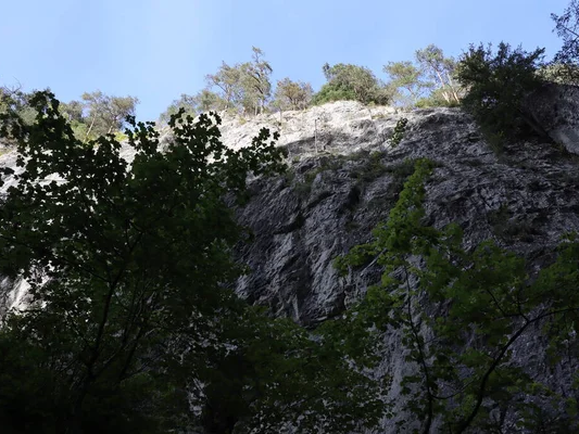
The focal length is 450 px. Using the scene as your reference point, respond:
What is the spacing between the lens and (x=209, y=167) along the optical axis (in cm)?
635

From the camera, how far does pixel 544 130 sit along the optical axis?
72.2ft

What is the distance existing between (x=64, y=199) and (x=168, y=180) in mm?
1270

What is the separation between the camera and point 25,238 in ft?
17.7

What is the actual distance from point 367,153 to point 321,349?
773 inches

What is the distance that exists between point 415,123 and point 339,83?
52.0 ft

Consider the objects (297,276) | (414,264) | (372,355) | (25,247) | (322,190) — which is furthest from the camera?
(322,190)

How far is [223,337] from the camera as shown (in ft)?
22.1

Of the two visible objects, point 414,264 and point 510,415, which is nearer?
point 510,415

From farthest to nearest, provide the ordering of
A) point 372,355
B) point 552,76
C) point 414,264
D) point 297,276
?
point 552,76 → point 297,276 → point 414,264 → point 372,355

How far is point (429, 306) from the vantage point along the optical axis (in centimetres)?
1233

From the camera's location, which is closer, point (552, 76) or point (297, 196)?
point (297, 196)

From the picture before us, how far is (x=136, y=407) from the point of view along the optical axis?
6992 mm

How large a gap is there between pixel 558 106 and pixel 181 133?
71.3ft

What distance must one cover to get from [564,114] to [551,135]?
1.12m

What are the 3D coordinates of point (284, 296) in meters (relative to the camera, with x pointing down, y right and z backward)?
(2.93, -0.20, -16.58)

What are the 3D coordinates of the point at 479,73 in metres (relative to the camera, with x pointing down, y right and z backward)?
(-7.63, 10.08, -23.64)

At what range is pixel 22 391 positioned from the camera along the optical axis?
5.26 m

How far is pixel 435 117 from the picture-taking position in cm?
2639

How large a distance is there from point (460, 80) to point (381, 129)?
5147 mm

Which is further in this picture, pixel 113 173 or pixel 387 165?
pixel 387 165

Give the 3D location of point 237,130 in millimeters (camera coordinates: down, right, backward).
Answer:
(-6474, -3899, -33978)

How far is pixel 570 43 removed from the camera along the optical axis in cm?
2291
